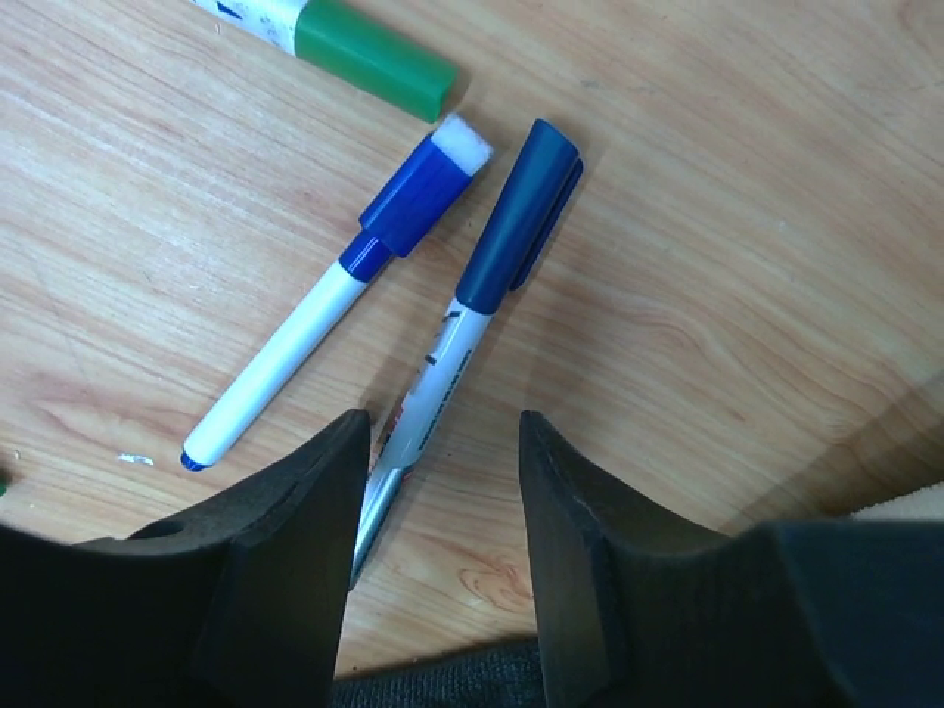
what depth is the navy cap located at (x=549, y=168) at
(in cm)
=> 11.8 cm
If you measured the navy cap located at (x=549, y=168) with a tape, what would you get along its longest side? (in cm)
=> 4.1 cm
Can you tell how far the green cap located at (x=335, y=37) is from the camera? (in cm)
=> 10.7 cm
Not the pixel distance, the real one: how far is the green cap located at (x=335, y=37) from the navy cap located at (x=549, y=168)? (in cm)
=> 4.8 cm
